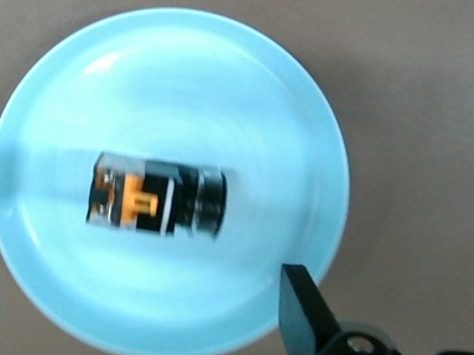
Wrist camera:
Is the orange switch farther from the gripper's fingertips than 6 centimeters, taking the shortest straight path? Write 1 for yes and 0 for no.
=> 1
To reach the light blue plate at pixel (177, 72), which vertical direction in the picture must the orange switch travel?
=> Up
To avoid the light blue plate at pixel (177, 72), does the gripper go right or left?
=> Left
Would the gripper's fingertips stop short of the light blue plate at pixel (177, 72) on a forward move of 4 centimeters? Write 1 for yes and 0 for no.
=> 1
